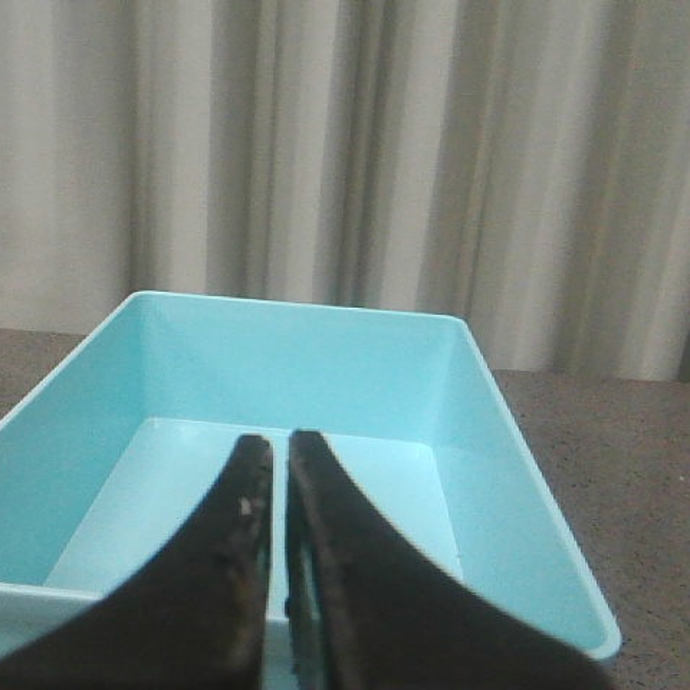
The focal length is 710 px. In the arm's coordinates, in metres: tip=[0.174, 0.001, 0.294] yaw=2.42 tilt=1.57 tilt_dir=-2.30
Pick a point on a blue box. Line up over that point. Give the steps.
Blue box: pixel (184, 482)
Going straight down, the gripper lands: below the image
Offset right in the image ≈ -0.031 m
Offset up in the image ≈ 0.295 m
Image right, in the arm's axes = (cos(yaw), sin(yaw)) = (cos(2.42), sin(2.42)) = (-0.751, 0.661)
Image up, in the arm's axes = (-sin(yaw), cos(yaw)) = (-0.661, -0.751)
Move = offset right × image right + offset up × image up = -0.031 × (-0.751, 0.661) + 0.295 × (-0.661, -0.751) = (-0.172, -0.242) m
Goal = tip + move = (0.174, 0.001) + (-0.172, -0.242) = (0.002, -0.241) m
Length of the move = √((-0.172)² + (-0.242)²) = 0.297 m
Lined up already (within 0.02 m)? 0.297 ≥ 0.02, so no
